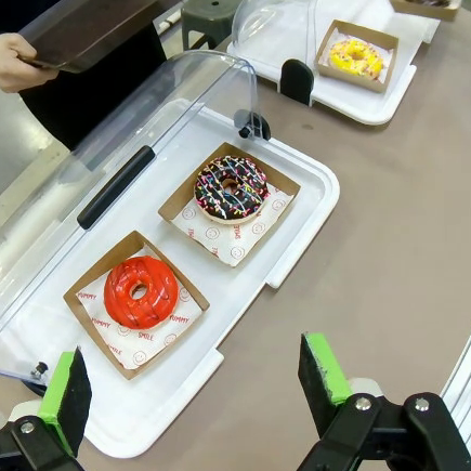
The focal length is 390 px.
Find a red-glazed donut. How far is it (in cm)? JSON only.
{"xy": [142, 312], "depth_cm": 44.9}
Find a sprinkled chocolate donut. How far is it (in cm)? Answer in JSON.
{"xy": [231, 190], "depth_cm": 49.7}
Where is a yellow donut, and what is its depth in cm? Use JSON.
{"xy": [353, 56], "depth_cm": 57.4}
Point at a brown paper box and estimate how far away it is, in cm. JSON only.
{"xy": [373, 36], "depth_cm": 59.7}
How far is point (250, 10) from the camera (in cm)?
52.6
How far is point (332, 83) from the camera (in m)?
0.58
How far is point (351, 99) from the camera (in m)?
0.56
